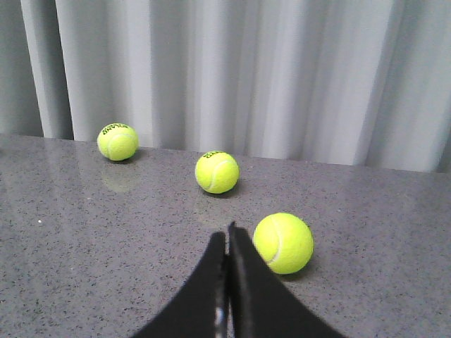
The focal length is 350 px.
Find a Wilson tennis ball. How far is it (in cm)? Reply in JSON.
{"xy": [282, 239], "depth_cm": 36.8}
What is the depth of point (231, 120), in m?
0.683
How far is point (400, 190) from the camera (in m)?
0.601
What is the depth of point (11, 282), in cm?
36.4
